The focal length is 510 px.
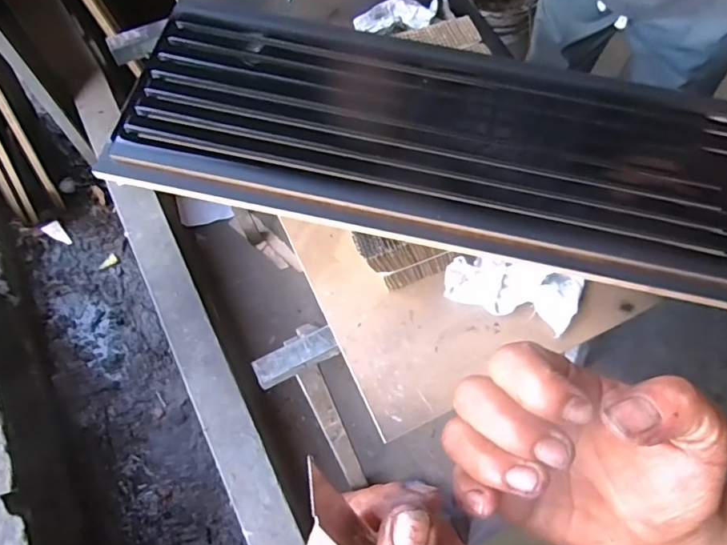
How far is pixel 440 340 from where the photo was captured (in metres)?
0.75

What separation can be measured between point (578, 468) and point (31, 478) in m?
1.31

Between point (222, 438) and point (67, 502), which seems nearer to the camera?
point (222, 438)

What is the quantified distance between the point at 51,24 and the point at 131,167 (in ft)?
3.37

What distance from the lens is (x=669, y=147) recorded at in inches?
27.21

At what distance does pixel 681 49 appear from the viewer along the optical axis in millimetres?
840

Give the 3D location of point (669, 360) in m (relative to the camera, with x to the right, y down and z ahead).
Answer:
(0.814, 0.235, 1.317)

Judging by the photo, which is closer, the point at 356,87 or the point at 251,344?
the point at 356,87

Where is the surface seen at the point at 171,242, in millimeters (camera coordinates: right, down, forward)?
(-464, -73, 1247)

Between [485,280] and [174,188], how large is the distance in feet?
1.47

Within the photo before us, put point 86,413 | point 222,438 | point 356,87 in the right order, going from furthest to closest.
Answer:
point 86,413 > point 222,438 > point 356,87

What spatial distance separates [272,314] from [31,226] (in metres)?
0.93

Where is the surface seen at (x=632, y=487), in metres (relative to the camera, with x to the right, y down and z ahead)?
(0.109, 0.088, 0.201)

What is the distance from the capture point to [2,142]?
4.783 feet

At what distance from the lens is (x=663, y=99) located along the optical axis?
2.338ft

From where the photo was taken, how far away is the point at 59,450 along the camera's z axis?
4.401ft

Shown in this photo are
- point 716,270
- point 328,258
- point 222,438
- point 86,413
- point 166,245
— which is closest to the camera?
point 716,270

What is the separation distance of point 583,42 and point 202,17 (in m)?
0.68

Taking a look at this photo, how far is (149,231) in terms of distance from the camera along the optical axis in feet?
4.12

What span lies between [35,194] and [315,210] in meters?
1.41

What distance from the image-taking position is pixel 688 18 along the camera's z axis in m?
0.78

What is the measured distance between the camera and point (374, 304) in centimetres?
77.6

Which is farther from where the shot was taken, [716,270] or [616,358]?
[616,358]
